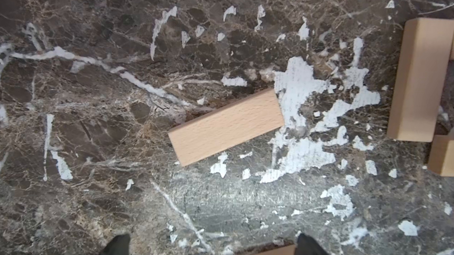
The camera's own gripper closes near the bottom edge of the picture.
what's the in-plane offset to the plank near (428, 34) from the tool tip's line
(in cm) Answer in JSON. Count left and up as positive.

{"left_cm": -16.4, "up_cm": 5.7}

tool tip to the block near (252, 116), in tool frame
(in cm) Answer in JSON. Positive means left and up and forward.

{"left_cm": -3.1, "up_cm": 0.2, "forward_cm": 10.5}

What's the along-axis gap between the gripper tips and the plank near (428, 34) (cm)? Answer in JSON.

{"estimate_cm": 12.5}

